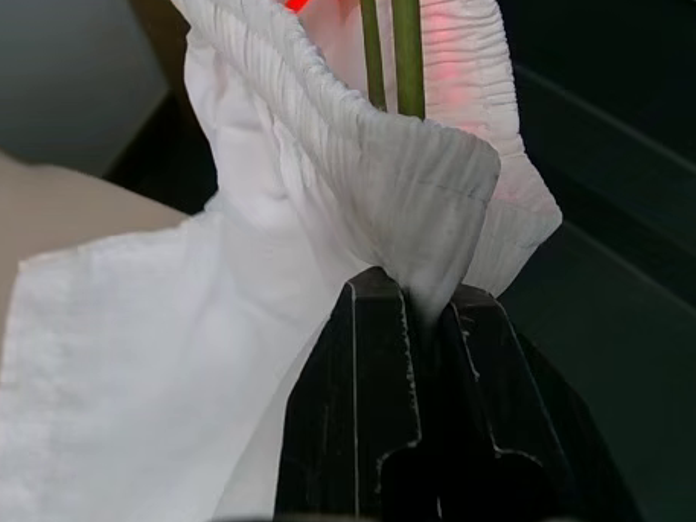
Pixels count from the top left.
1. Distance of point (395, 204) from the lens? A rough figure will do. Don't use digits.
Eight centimetres
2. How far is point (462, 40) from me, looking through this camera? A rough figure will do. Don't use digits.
Fourteen centimetres
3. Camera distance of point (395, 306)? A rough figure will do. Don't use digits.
Seven centimetres
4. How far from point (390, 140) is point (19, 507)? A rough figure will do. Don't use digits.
Thirty-one centimetres
